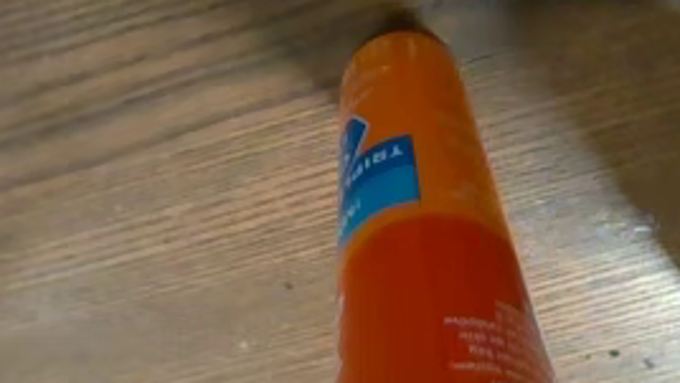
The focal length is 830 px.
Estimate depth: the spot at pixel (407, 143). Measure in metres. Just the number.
0.136
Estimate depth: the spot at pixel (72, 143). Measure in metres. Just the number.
0.195
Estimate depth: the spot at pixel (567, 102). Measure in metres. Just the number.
0.188
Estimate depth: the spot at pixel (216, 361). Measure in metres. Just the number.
0.229
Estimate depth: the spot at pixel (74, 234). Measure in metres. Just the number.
0.208
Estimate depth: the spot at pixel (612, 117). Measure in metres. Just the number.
0.190
